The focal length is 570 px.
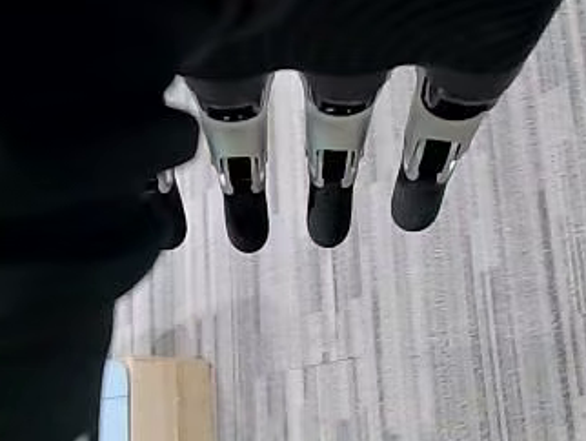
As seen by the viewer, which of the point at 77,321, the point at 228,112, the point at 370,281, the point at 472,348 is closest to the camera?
the point at 77,321

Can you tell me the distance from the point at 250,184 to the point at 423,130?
0.182 ft

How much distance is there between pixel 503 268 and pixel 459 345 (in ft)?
0.34

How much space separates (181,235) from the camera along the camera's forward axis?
12.6 cm

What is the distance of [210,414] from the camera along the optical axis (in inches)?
39.02

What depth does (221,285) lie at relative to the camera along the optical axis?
1.03m

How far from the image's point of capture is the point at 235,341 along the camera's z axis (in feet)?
3.20

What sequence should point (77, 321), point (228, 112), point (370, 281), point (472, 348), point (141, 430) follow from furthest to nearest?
point (141, 430) > point (370, 281) > point (472, 348) > point (228, 112) > point (77, 321)

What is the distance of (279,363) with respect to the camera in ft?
2.93

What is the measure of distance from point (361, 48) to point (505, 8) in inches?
0.75

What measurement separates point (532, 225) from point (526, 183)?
0.05 m

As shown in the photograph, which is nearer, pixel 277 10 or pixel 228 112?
pixel 277 10

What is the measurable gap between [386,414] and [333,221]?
0.62 m

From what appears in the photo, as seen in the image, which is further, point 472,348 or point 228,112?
point 472,348

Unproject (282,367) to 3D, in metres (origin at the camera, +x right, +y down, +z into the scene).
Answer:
(-0.016, 0.231, 0.884)

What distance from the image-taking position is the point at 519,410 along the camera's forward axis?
1.997ft

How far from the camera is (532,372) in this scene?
60.8cm

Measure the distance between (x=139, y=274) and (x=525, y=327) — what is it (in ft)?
2.08

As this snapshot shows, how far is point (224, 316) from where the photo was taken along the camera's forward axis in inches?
39.72

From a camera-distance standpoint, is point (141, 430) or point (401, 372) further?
point (141, 430)

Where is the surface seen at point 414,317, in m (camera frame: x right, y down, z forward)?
(0.156, 0.125, 0.730)

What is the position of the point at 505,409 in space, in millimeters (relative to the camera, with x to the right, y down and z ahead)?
(238, 210, 619)

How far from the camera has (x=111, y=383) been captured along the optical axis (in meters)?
0.91
